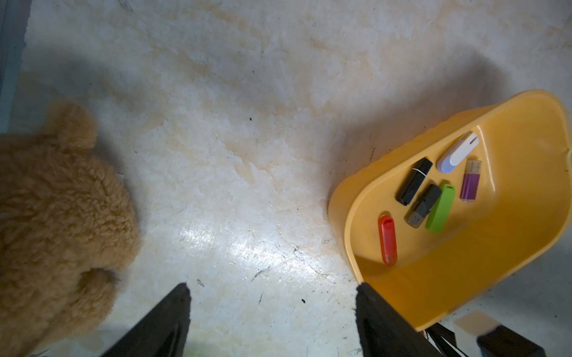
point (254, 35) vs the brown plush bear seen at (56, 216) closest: The brown plush bear seen at (56, 216)
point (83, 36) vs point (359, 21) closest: Point (83, 36)
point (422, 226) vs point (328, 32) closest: Point (328, 32)
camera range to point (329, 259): 25 cm
